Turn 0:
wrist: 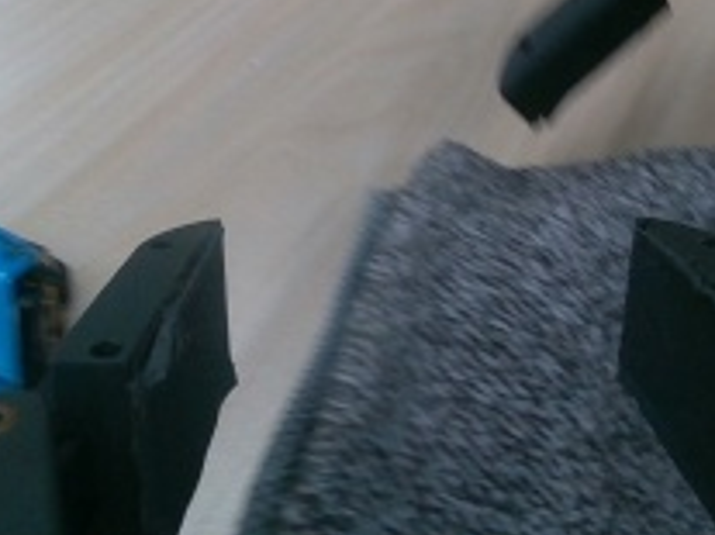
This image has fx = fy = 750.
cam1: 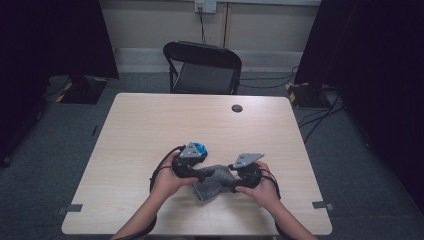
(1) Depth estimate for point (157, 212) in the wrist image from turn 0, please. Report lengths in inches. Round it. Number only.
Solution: 7
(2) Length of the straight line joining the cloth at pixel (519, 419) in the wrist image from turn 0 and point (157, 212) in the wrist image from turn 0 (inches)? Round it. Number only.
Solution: 4
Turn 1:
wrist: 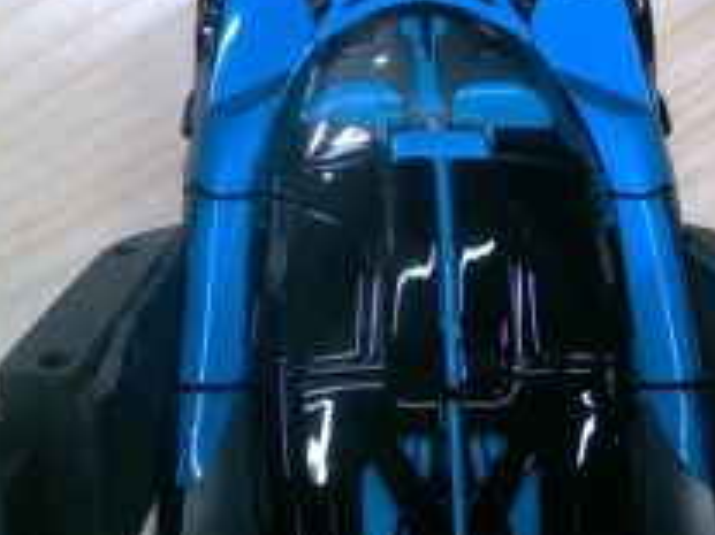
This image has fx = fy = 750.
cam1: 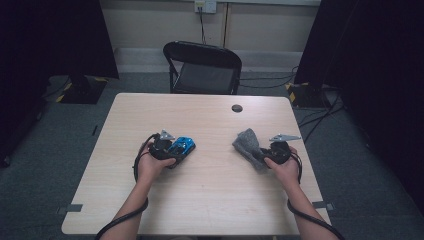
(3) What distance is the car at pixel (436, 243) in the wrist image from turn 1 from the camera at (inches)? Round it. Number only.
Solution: 3
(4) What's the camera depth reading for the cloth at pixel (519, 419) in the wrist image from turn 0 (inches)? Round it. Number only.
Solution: 6
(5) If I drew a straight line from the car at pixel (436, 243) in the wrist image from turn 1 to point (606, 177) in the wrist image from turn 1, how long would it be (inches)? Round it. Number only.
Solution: 1
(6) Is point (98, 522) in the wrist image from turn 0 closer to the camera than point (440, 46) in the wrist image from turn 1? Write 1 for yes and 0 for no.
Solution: 1
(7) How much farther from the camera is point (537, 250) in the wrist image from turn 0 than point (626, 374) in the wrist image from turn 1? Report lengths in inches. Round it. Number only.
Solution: 4
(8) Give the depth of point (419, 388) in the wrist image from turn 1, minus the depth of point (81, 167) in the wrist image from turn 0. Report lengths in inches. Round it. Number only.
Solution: -5
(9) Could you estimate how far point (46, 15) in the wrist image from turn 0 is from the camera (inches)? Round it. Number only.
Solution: 9
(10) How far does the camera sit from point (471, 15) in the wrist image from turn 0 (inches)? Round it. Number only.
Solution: 9
